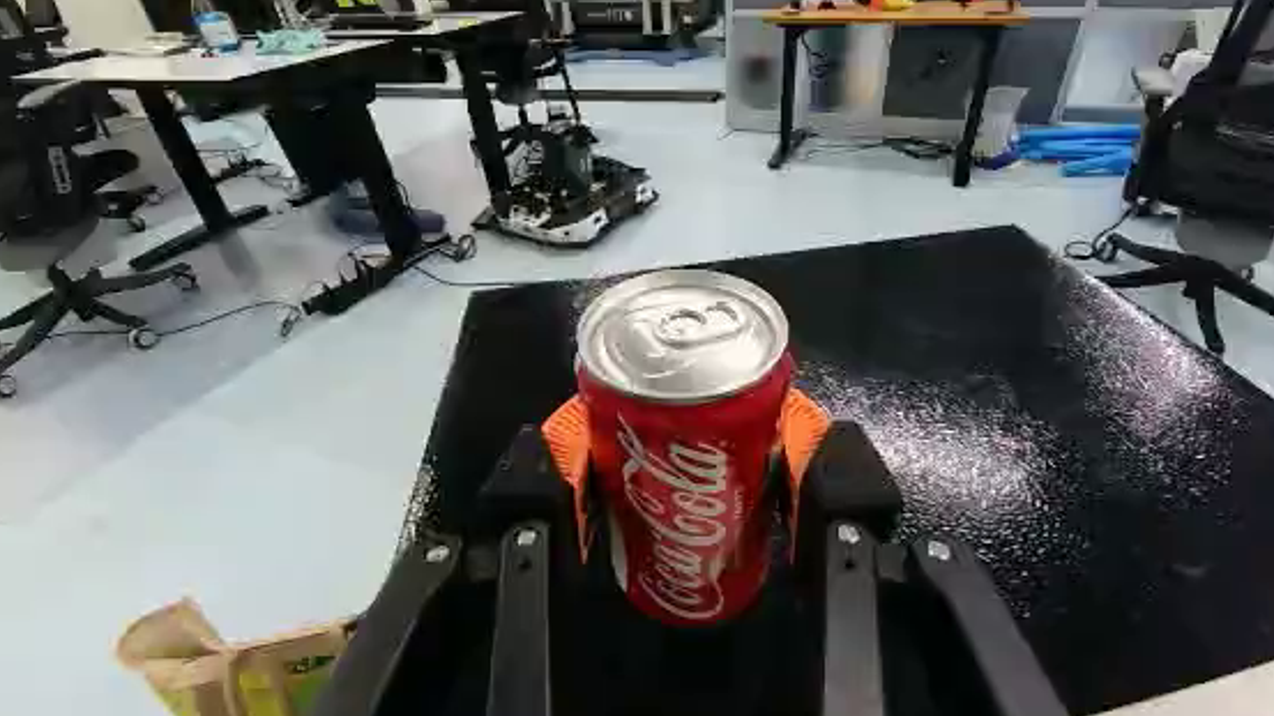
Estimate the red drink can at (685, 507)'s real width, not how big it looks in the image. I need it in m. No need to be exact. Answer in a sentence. A gripper closing on the red drink can at (685, 507) needs an opening of about 0.05 m.
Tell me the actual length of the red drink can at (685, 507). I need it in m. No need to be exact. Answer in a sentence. Taking its longest dimension, the red drink can at (685, 507) measures about 0.12 m.
